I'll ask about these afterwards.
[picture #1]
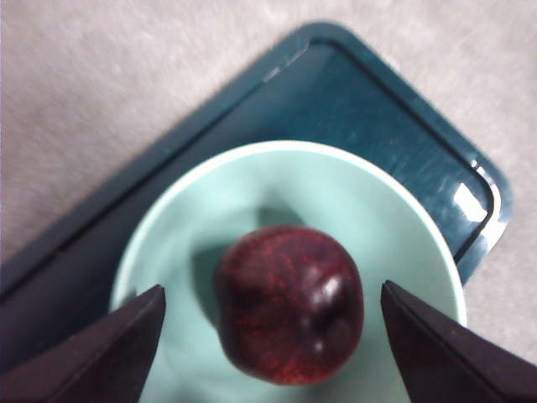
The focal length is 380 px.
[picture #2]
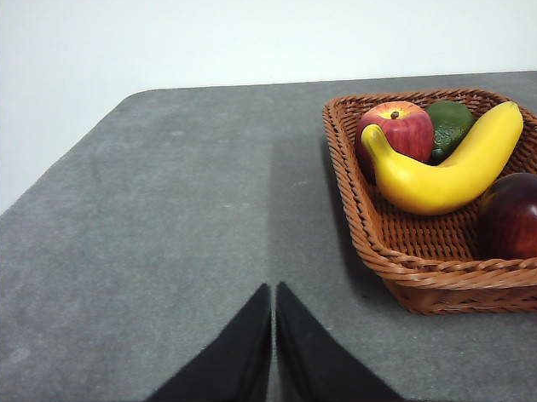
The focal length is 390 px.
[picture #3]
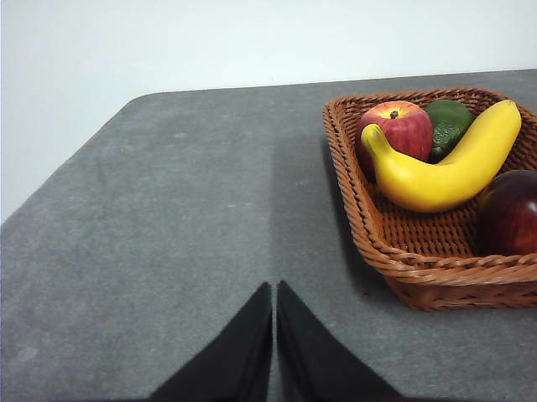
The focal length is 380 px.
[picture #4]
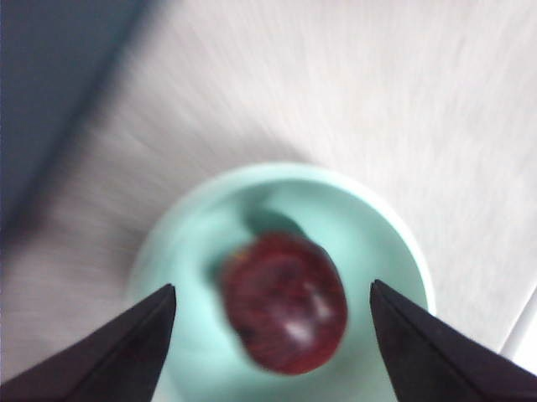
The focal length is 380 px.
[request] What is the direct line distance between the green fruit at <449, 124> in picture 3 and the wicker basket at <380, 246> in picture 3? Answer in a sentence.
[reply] The straight-line distance between the green fruit at <449, 124> in picture 3 and the wicker basket at <380, 246> in picture 3 is 0.209 m.
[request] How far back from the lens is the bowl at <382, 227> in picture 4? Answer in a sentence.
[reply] The depth of the bowl at <382, 227> in picture 4 is 0.159 m.
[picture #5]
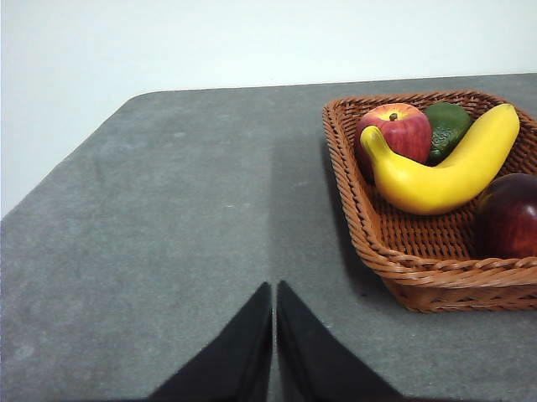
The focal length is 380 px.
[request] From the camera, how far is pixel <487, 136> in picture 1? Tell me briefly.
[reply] Pixel <487, 136> in picture 1 sits 0.236 m from the camera.
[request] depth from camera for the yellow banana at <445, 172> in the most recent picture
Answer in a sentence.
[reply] Judging by eye, the yellow banana at <445, 172> in the most recent picture is 0.303 m from the camera.
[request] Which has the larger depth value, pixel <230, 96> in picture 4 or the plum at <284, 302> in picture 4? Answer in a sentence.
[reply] Of pixel <230, 96> in picture 4 and the plum at <284, 302> in picture 4, the more remote from the camera is pixel <230, 96> in picture 4.
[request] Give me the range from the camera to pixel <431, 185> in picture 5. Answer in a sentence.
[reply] From the lens, pixel <431, 185> in picture 5 is about 0.292 m away.
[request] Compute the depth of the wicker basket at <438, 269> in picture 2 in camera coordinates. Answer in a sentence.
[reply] The scene depth at the wicker basket at <438, 269> in picture 2 is 0.203 m.
